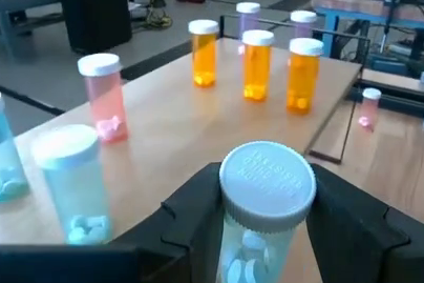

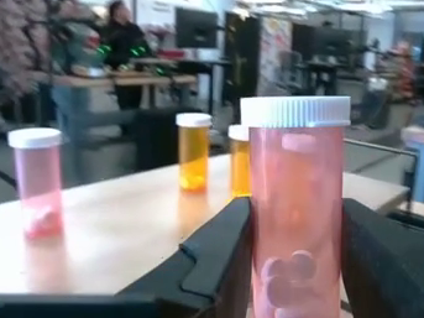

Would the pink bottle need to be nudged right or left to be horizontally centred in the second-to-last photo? right
